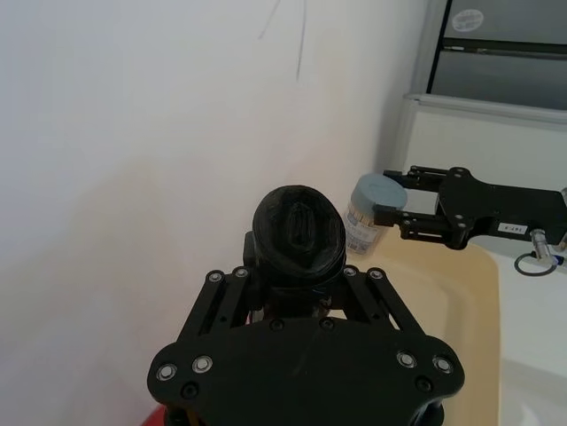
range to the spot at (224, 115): 26.1 centimeters
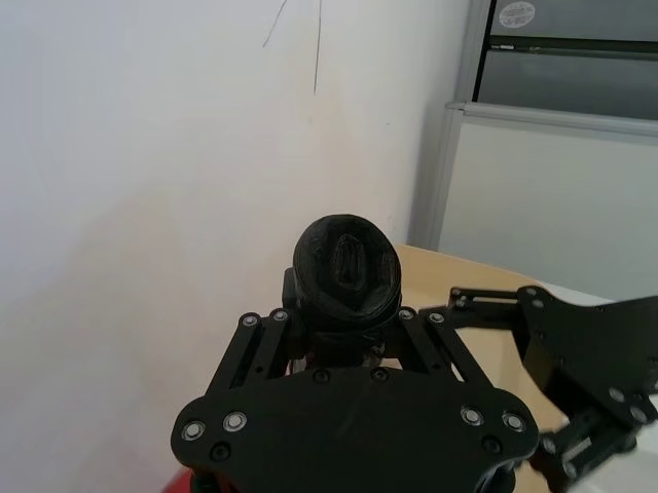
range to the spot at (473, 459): 8.7 centimeters
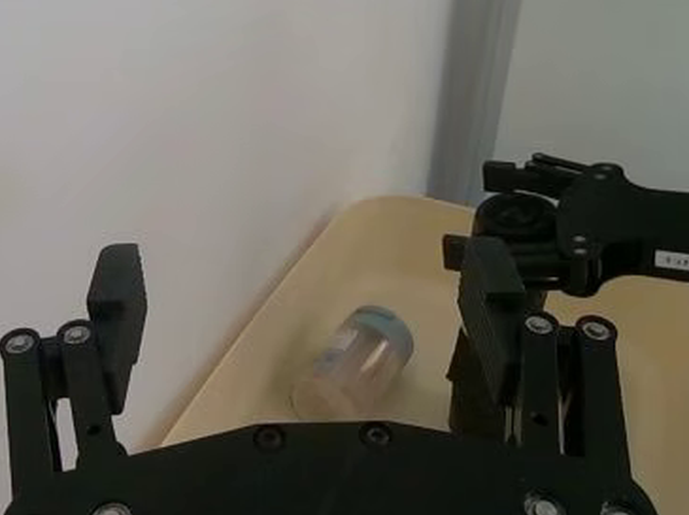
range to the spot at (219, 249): 38.8 centimeters
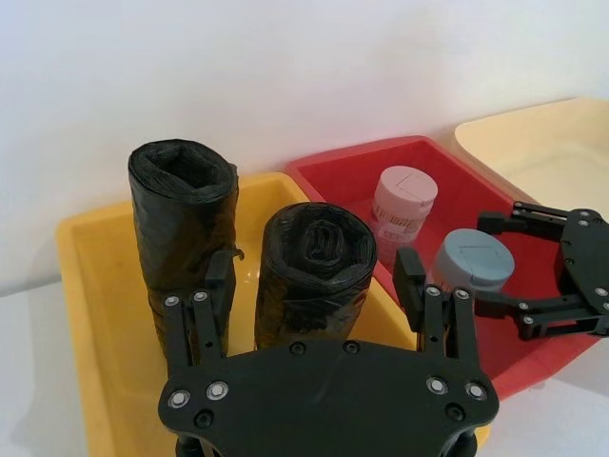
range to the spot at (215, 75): 26.5 centimeters
